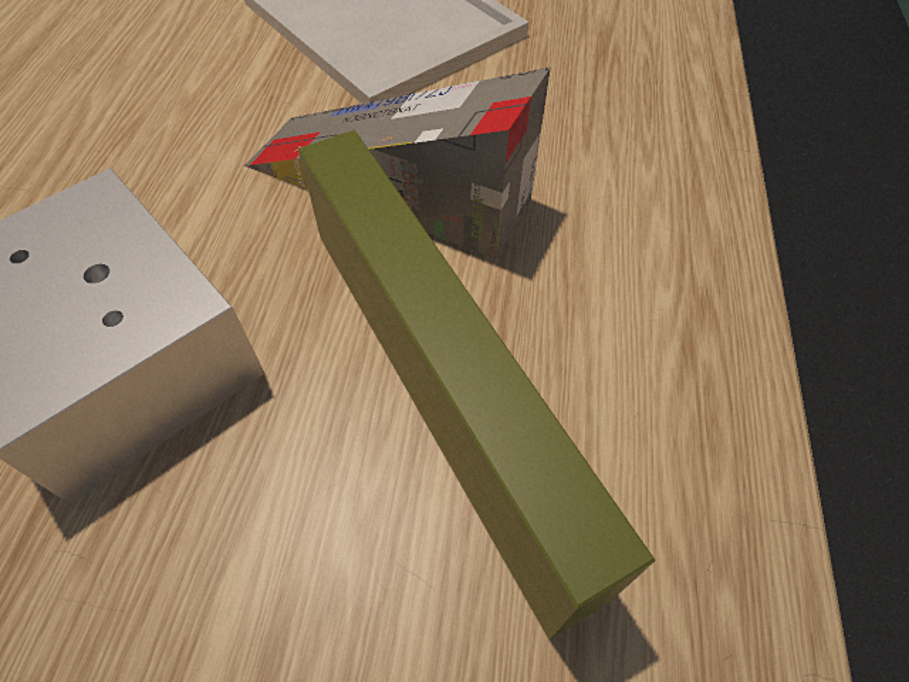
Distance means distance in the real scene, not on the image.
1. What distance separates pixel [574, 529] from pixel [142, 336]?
About 17 cm.
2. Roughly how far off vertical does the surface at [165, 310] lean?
About 90 degrees.
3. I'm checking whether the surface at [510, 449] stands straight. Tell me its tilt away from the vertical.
About 90 degrees.
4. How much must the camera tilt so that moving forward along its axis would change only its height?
About 33 degrees.
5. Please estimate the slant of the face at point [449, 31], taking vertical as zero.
About 90 degrees.
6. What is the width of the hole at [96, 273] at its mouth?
About 1 cm.
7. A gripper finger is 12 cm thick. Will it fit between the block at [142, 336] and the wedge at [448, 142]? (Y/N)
N.
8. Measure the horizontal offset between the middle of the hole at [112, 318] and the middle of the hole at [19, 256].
About 6 cm.
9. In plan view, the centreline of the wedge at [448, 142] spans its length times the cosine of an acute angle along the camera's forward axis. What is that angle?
About 65 degrees.
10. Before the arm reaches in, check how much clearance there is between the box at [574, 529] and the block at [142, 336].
About 5 cm.
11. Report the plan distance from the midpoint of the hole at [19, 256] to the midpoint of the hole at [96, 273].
About 3 cm.
